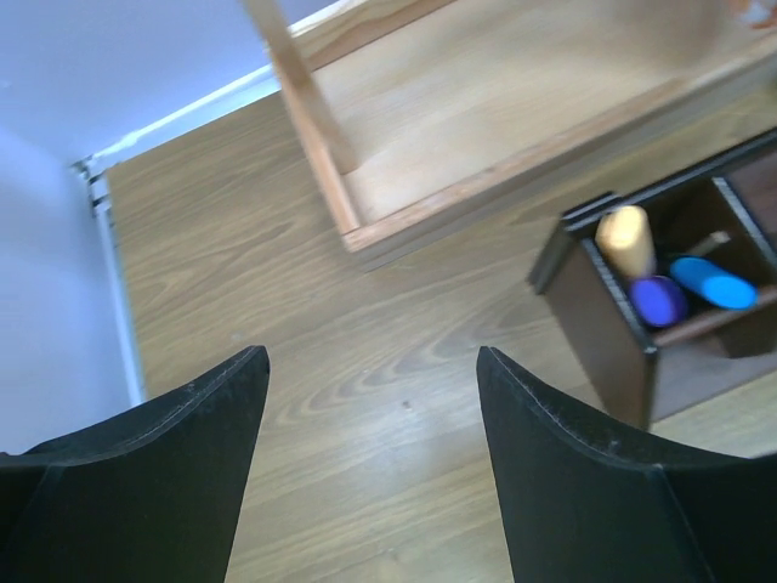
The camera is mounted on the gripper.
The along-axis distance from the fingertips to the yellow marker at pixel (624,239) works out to 0.085 meters.
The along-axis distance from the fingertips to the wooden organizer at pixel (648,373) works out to 0.045 meters.
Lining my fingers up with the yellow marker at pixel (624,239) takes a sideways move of 0.118 meters to the right.
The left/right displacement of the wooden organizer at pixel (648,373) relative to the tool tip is 0.140 meters to the right.
